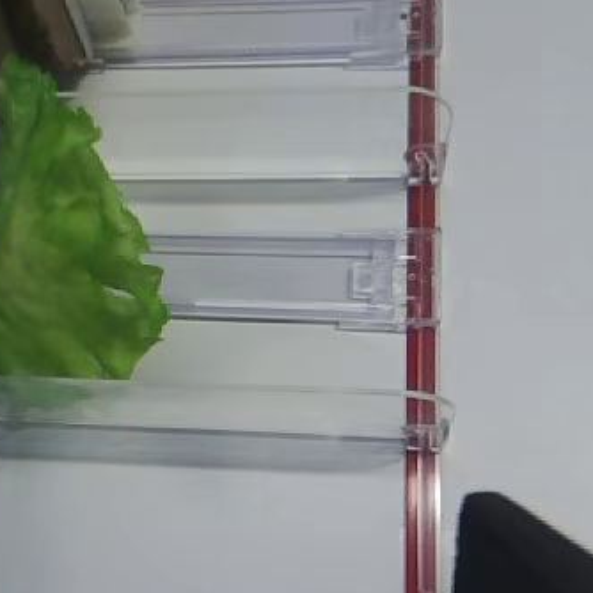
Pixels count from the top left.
From the camera's view, a person staring at the red strip hears 'look at the lettuce'. Which way do they turn, left or right?
Answer: left
To put the red strip at the image centre by sliding the object itself, should it move left or right?
Answer: left
Is the lettuce closest to the right or left edge of the photo?
Answer: left
